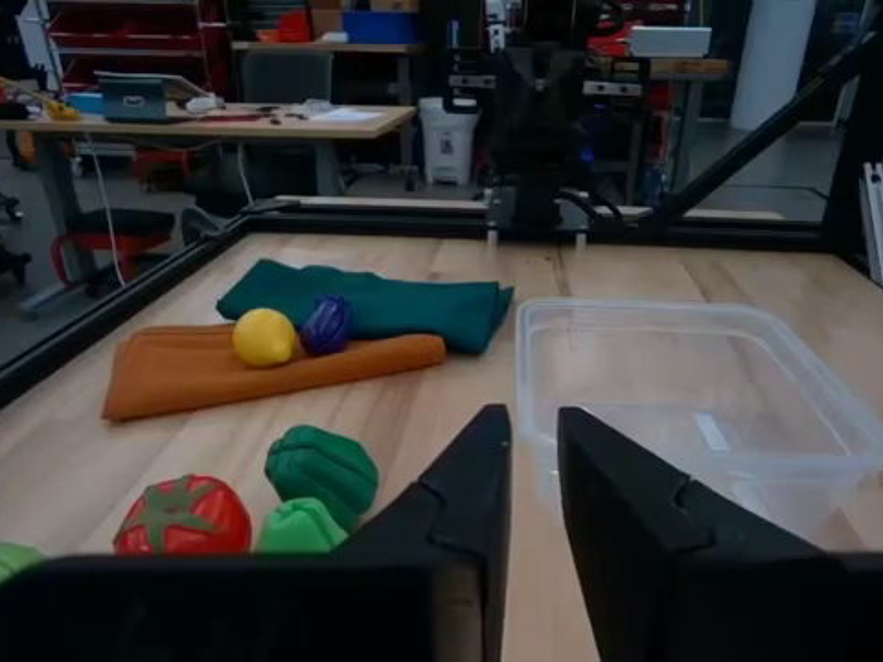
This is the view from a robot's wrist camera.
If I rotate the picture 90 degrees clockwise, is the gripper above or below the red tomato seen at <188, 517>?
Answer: below
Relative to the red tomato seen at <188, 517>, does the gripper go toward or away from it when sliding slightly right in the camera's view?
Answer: away from
